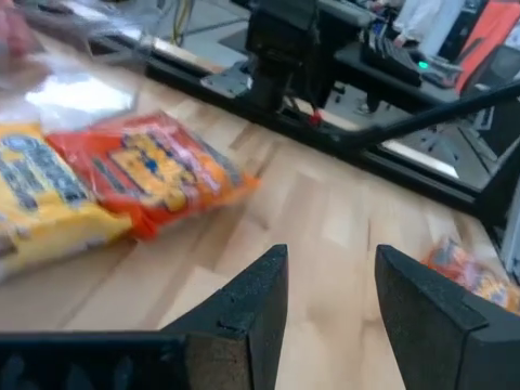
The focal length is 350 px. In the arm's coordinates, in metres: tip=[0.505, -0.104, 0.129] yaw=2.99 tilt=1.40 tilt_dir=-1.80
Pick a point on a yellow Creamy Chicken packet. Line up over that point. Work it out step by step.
Yellow Creamy Chicken packet: at (29, 220)
Where the gripper would land: below the picture
Offset right in the picture ≈ -0.134 m
Offset up in the picture ≈ 0.076 m
Picture right, in the arm's axes = (cos(yaw), sin(yaw)) = (cos(2.99), sin(2.99)) = (-0.989, 0.151)
Picture up, in the arm's axes = (-sin(yaw), cos(yaw)) = (-0.151, -0.989)
Move = offset right * picture right + offset up * picture up = -0.134 * (-0.989, 0.151) + 0.076 * (-0.151, -0.989) = (0.121, -0.095) m
New position = tip + move = (0.505, -0.104) + (0.121, -0.095) = (0.626, -0.199) m
Length of the move = sqrt(0.121^2 + (-0.095)^2) = 0.154 m
Lined up before the move (within 0.02 m)? 0.154 >= 0.02, so no
